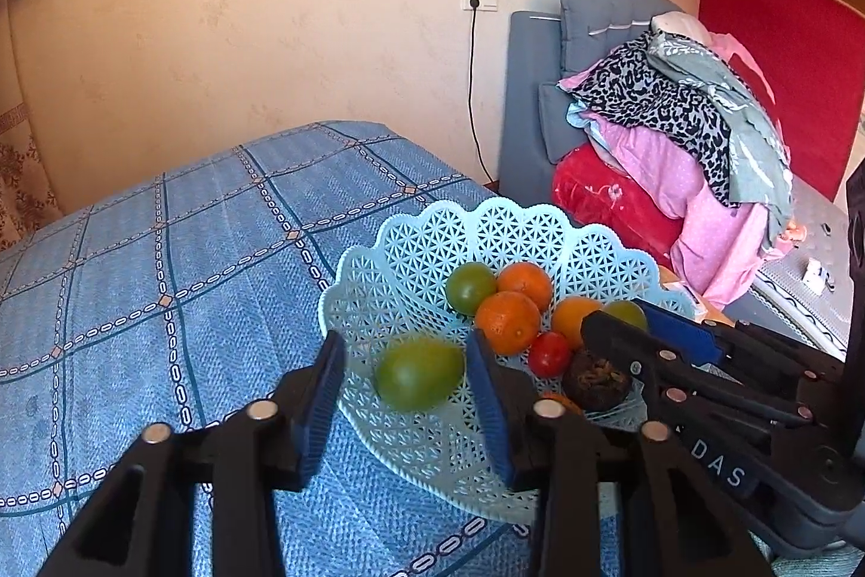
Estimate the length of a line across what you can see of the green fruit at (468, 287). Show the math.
Physical size ≈ 3.3 cm
Edges: (451, 306), (487, 267)
Apparent size = √((487 - 451)² + (306 - 267)²) = 53 px
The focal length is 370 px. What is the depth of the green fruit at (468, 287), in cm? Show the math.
Depth = focal length × physical size / apparent size = 370 × 3.3 / 53 = 23.0 cm
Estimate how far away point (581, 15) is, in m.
1.089
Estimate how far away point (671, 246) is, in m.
0.957
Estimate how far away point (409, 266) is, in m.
0.237
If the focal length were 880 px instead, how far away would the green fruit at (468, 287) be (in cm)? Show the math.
Depth = focal length × physical size / apparent size = 880 × 3.3 / 53 = 54.8 cm
